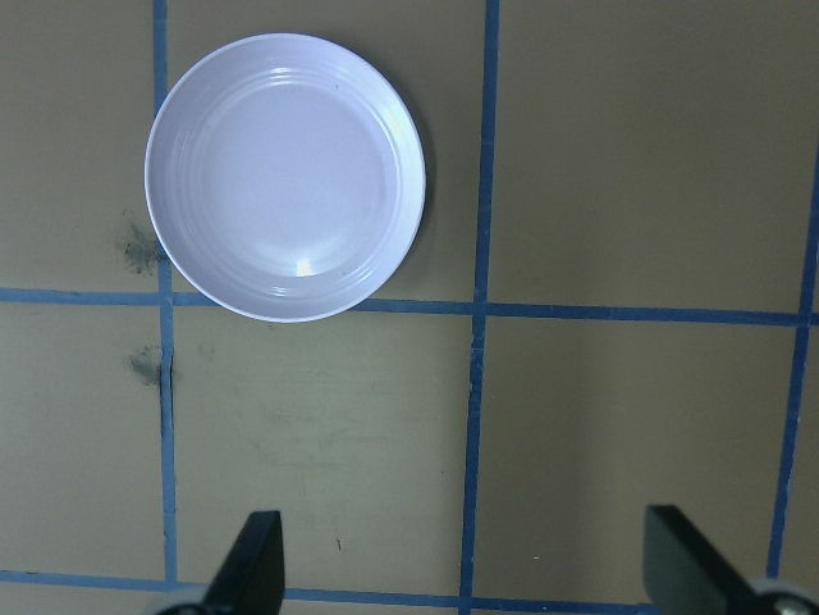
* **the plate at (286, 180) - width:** 197 mm
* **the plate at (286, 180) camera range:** 435 mm
